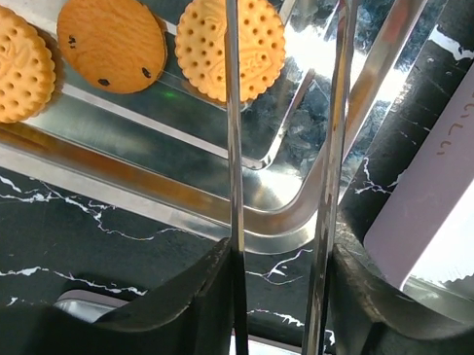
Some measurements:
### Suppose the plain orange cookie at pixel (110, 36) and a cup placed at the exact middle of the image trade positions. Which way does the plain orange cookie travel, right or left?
right

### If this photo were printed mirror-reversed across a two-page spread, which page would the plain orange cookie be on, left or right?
right

